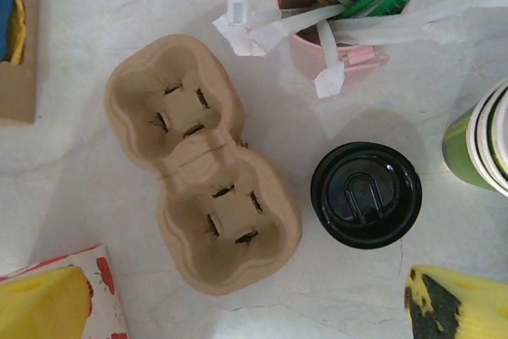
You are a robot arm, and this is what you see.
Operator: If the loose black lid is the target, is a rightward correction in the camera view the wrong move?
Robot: No.
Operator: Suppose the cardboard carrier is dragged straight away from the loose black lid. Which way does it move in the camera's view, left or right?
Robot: Left.
